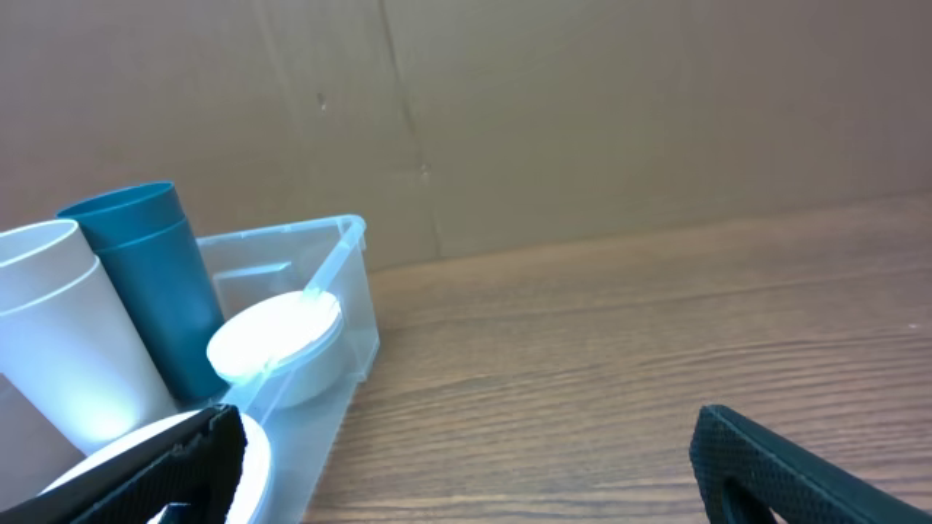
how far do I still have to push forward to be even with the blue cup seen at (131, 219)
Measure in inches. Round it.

~11 inches.

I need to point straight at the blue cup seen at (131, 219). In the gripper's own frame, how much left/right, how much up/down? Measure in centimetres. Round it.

Left 27 centimetres, down 6 centimetres.

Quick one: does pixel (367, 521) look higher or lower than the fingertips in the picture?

Lower.

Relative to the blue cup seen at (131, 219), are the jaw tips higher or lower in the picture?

Lower.

